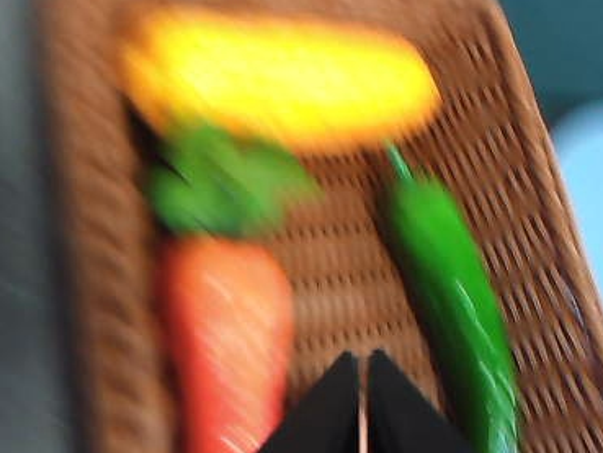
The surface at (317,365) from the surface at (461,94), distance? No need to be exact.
Estimated: 0.14 meters.
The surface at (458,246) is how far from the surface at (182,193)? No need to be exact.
Estimated: 0.12 meters.
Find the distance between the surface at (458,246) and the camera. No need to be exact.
That's 0.30 meters.
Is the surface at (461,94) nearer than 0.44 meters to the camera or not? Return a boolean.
True
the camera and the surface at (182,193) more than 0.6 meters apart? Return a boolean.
False
